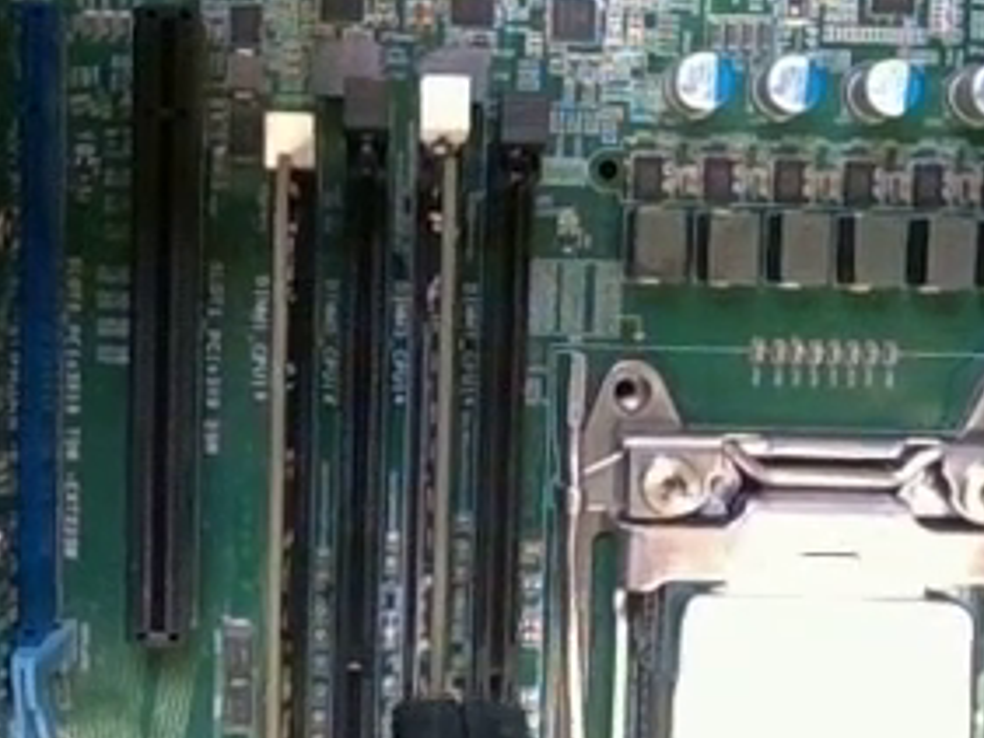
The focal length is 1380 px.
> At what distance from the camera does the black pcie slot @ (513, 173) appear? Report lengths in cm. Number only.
19.1
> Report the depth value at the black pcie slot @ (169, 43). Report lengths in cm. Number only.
19.4
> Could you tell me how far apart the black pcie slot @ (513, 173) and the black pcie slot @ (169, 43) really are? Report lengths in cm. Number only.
5.1
